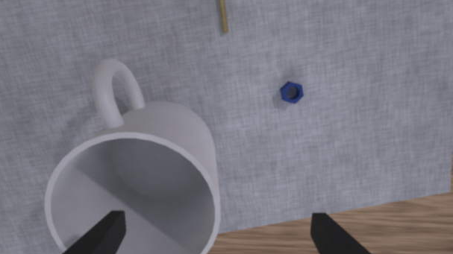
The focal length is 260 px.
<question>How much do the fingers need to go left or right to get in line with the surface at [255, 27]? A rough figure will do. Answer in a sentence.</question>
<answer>Centering the tool tip on the surface at [255, 27] calls for a sideways translation of 3 cm right.</answer>
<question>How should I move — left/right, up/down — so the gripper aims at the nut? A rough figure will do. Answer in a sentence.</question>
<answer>The in-plane displacement between the gripper axis and the nut amounts to 6 cm right and 4 cm up.</answer>
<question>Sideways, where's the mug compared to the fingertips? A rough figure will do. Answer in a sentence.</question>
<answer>The left-right offset of the mug with respect to the end effector is 7 cm left.</answer>
